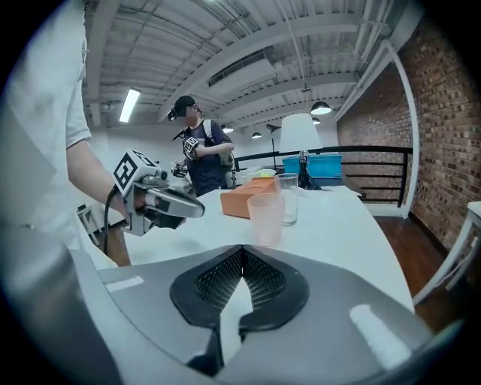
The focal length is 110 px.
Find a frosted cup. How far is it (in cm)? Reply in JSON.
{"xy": [266, 207], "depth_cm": 20.2}
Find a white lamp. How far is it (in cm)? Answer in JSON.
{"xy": [299, 134], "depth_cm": 43.8}
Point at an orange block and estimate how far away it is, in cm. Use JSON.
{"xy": [233, 201], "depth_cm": 36.4}
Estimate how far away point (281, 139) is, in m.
0.531
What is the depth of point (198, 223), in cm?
36.7
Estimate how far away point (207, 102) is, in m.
3.088
